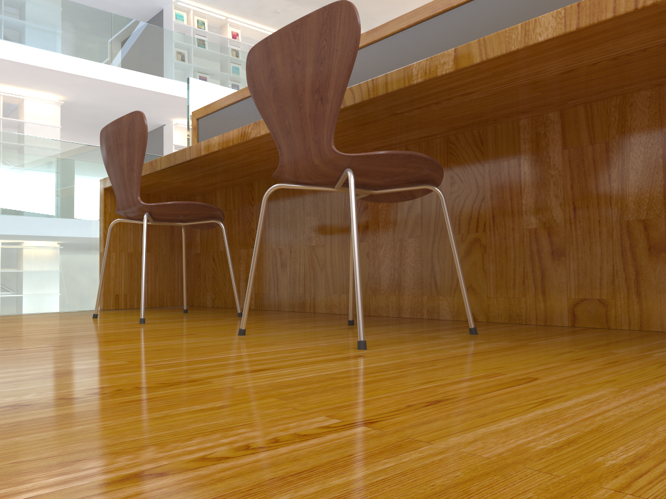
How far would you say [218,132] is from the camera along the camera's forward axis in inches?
112

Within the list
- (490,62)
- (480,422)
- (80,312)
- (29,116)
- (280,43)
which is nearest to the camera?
(480,422)

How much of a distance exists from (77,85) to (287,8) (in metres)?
3.94

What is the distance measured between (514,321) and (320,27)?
3.03ft

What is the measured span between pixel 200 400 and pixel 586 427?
1.29ft

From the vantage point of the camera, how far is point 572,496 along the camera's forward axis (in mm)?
349

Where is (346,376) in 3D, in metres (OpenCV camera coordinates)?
(0.02, 0.17, 0.78)

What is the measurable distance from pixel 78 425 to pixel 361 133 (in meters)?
1.31

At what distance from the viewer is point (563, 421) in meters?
0.53

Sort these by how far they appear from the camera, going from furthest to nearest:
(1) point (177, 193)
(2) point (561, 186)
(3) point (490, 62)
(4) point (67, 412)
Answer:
(1) point (177, 193) > (2) point (561, 186) > (3) point (490, 62) > (4) point (67, 412)

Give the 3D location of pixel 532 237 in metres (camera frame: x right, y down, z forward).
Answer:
(0.53, -0.03, 1.54)

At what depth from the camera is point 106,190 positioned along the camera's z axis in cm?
265

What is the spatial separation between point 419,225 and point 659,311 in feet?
2.41

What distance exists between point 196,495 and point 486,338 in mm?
964

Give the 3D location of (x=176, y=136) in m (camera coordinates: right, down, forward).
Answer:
(-2.66, -1.92, 9.82)

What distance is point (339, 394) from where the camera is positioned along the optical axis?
667mm

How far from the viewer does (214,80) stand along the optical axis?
876cm

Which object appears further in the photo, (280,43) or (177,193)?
(177,193)

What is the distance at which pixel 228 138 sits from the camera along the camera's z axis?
72.6 inches

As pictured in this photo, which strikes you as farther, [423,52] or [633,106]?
[423,52]

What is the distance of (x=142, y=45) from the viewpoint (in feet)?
26.3

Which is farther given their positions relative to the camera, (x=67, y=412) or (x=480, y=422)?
(x=67, y=412)

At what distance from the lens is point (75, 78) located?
7437mm
